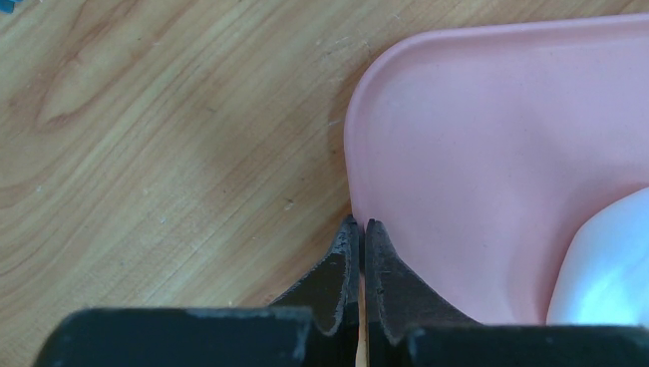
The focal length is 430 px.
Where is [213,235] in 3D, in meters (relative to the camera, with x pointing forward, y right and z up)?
(0.150, -0.037, -0.018)

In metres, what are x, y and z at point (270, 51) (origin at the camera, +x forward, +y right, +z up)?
(0.142, -0.017, 0.043)

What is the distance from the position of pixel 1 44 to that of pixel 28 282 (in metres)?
0.072

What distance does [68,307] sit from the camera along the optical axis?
14.8 centimetres

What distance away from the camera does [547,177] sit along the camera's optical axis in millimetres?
161

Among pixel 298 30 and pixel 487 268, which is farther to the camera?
pixel 487 268

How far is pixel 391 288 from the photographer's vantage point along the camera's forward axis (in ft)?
0.286

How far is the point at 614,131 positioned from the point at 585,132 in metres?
0.014

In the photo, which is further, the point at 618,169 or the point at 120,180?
the point at 618,169

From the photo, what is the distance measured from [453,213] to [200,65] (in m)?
0.102

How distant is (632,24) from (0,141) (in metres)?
0.222

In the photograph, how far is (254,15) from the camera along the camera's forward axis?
13.9 cm

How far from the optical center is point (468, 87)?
152mm

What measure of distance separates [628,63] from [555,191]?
0.059m

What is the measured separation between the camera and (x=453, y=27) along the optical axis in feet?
0.487

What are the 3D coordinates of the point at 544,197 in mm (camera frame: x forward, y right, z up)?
(163, 87, -6)

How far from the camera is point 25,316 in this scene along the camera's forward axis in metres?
0.147

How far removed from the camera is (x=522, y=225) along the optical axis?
0.536ft

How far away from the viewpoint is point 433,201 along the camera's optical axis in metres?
0.157

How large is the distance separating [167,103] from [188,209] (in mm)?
35
